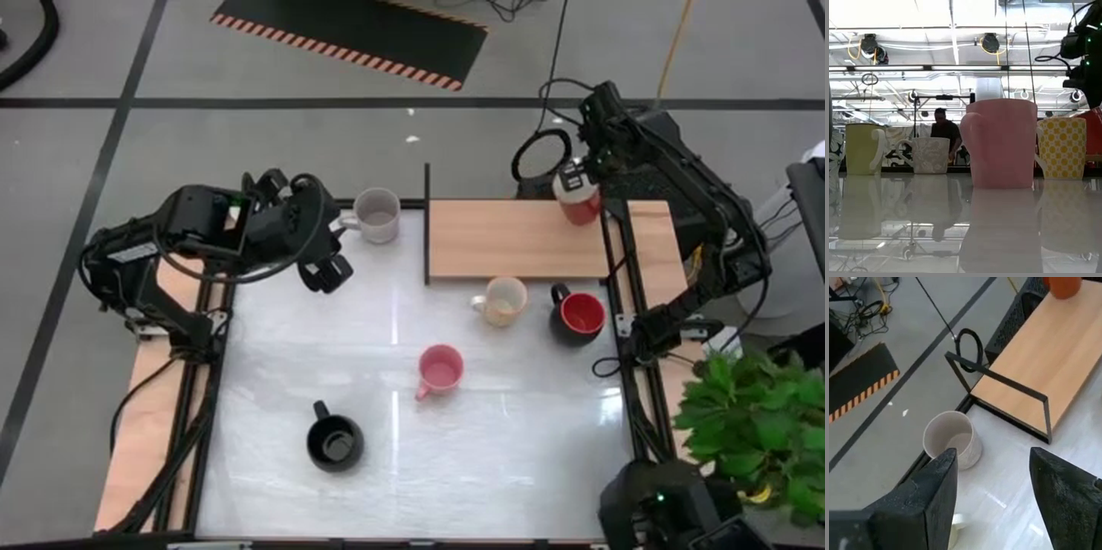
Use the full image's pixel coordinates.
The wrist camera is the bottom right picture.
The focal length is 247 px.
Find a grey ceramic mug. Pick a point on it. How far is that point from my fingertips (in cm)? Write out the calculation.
Where the fingertips would meet: at (995, 458), depth ≈ 11.0 cm
Grey ceramic mug: at (950, 438), depth ≈ 54.4 cm
Forward = object depth − fingertip depth = 54.4 − 11.0 = 43.4 cm
Right of the fingertips ≈ -5.9 cm
Down from the fingertips ≈ 3.0 cm
Total distance = √(forward² + right² + down²) = √(43.4² + (-5.9)² + 3.0²) = 43.9 cm
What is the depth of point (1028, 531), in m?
0.434
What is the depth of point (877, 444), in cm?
169.8
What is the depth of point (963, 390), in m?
1.684
